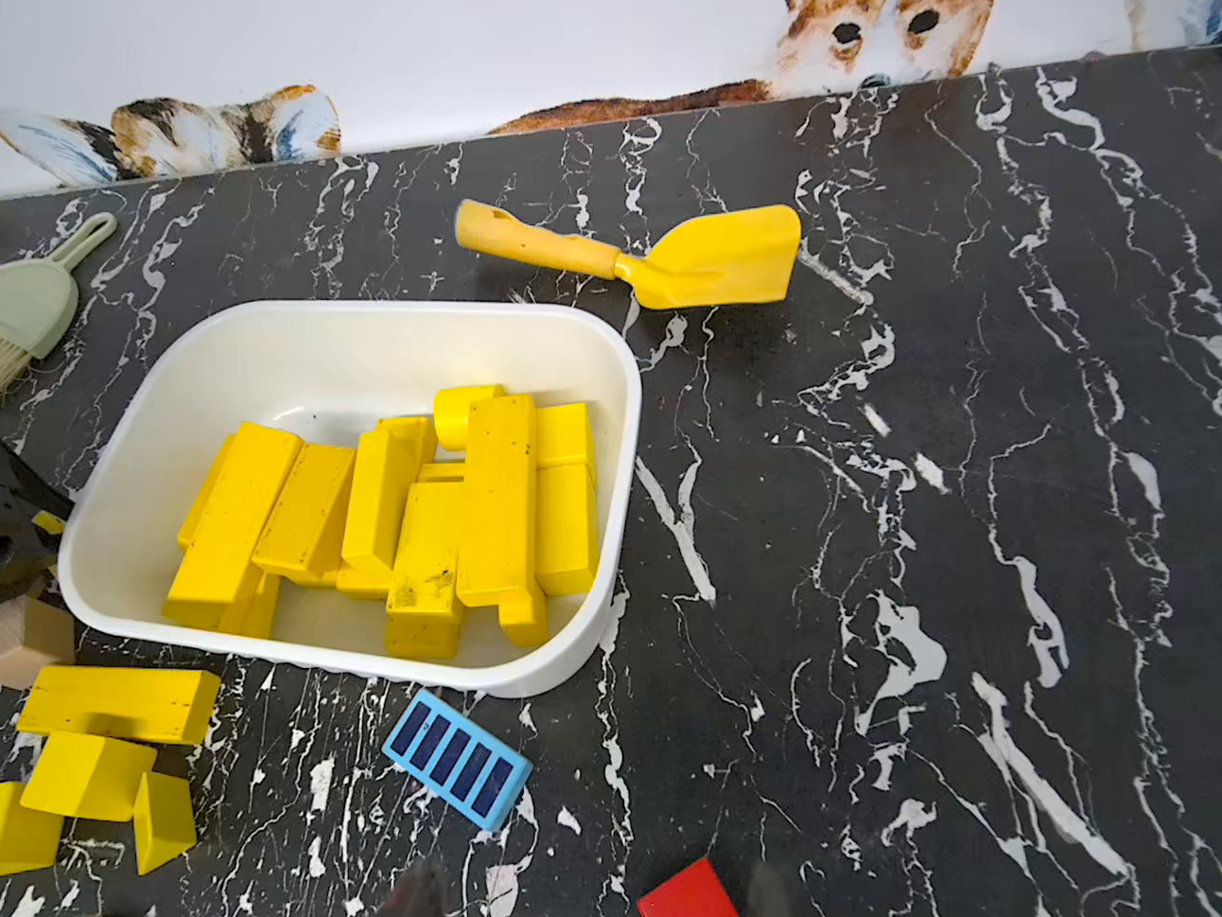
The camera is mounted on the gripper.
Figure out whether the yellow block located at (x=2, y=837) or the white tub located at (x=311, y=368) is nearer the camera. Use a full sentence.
Between the yellow block located at (x=2, y=837) and the white tub located at (x=311, y=368), the nearer to the camera turns out to be the yellow block.
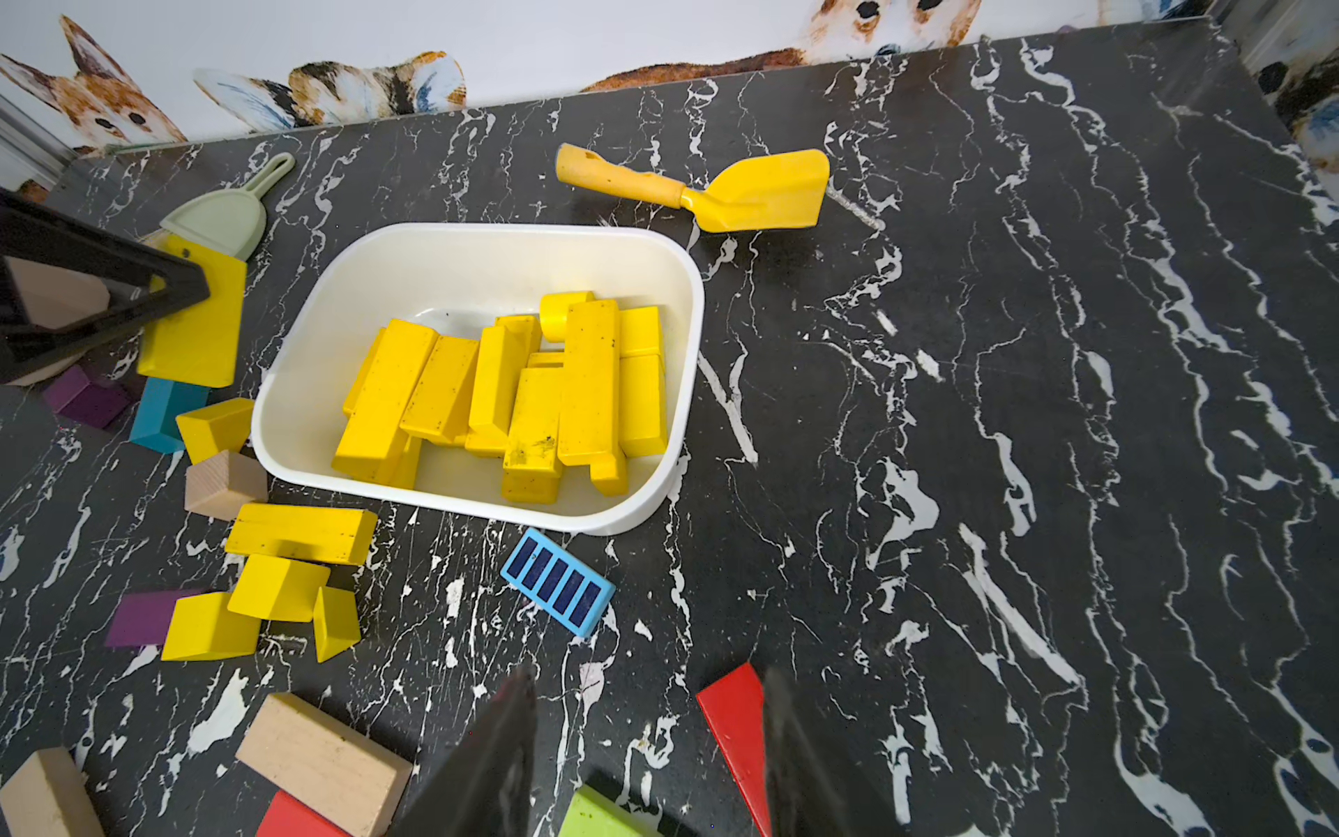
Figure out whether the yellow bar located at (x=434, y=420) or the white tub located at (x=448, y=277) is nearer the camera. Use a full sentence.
Between the yellow bar located at (x=434, y=420) and the white tub located at (x=448, y=277), the nearer to the camera turns out to be the yellow bar.
